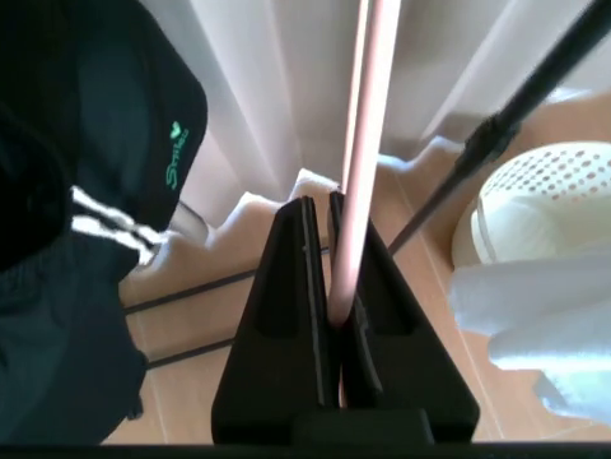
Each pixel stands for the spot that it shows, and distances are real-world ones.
The Euclidean distance from pixel (410, 41) to pixel (489, 421) measures 92.4 cm.
The photo places pixel (317, 114) at a depth of 84.8 cm.
The distance from the camera to pixel (293, 82) is 72.7 cm.
Along the camera's viewing axis, pixel (219, 83) is 57.5 cm out.
The camera depth at pixel (196, 311) is 116.4 cm.
Pixel (196, 311) lies at a distance from pixel (190, 37) of about 83.6 cm.
